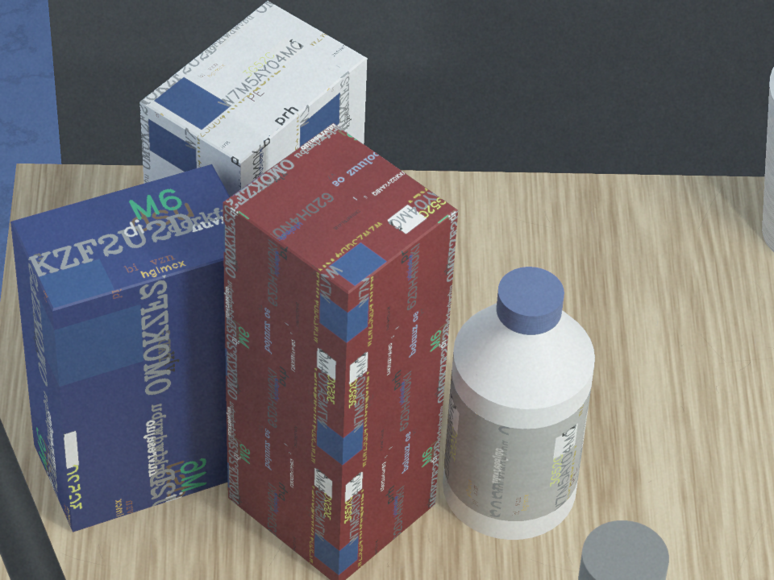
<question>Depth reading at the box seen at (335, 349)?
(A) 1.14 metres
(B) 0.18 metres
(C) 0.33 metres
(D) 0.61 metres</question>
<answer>A</answer>
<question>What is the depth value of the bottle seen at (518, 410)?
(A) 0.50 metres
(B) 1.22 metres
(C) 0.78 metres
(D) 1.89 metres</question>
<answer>B</answer>
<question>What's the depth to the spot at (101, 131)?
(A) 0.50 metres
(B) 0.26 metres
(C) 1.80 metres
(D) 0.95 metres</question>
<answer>C</answer>
